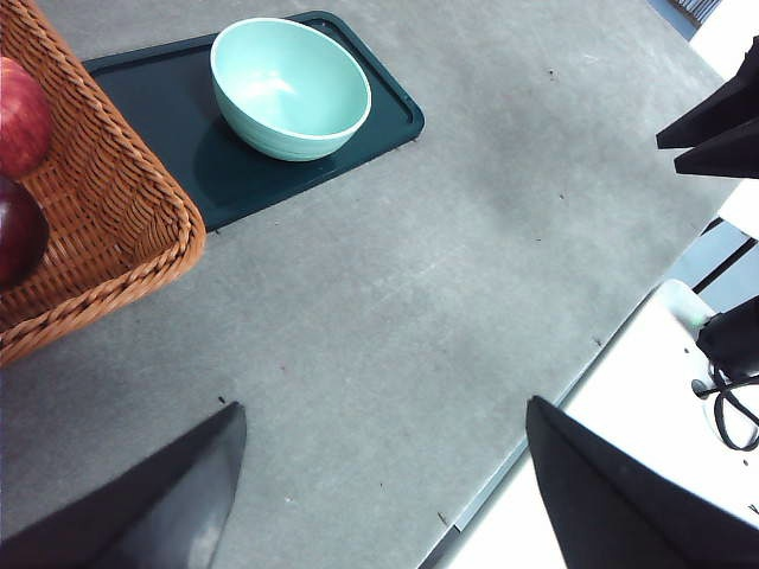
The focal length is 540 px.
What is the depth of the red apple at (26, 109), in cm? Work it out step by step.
True span: about 5.7 cm
Edge pixels: (26, 71), (26, 173)
Span in pixels = 173 - 71 = 102 px
Depth = focal length * true span / span in pixels = 540 * 5.7 / 102 = 30.2 cm
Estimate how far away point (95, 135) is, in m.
0.325
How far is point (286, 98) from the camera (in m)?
0.462
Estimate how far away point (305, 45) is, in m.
0.444
